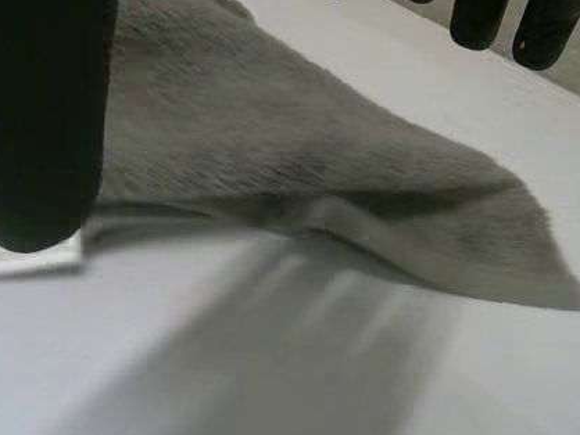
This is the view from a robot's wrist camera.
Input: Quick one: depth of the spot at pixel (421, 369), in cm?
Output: Roughly 33.5 cm.
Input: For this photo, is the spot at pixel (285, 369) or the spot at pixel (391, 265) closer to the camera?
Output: The spot at pixel (285, 369) is closer.
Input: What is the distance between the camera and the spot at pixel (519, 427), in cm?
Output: It's about 32.2 cm away.
